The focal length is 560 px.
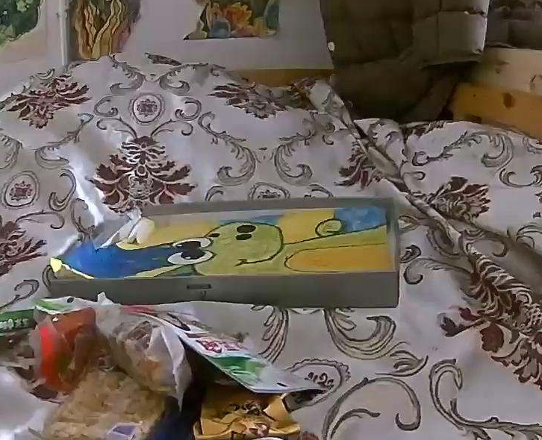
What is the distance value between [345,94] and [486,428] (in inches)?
35.02

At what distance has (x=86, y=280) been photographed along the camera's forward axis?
530 mm

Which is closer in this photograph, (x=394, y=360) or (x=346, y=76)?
(x=394, y=360)

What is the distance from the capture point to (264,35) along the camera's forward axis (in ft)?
4.53

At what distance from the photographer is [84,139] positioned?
885mm

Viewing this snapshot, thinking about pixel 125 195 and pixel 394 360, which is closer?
pixel 394 360

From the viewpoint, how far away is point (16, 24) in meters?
1.25

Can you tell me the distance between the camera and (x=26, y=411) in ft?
1.15

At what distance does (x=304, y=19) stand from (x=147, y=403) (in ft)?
4.02

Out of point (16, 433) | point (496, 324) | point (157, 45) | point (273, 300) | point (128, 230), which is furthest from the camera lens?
point (157, 45)

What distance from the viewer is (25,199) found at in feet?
2.56

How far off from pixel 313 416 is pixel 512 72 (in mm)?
699

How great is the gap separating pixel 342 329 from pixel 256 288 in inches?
3.49

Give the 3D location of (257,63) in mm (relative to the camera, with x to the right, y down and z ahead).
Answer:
(-33, -410, 1398)

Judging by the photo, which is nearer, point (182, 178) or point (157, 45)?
point (182, 178)

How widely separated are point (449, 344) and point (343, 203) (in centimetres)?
34.9

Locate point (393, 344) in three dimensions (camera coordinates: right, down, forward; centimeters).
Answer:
(10.1, 10.0, 44.0)

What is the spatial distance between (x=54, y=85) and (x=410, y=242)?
0.76 metres

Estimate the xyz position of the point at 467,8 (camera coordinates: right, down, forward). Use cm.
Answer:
(31.9, -37.1, 84.4)

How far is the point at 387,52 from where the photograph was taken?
3.445 feet

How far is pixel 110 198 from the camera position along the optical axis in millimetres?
811

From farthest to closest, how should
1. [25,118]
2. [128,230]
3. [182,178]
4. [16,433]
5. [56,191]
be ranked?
[25,118]
[182,178]
[56,191]
[128,230]
[16,433]

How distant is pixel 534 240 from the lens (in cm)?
49.2
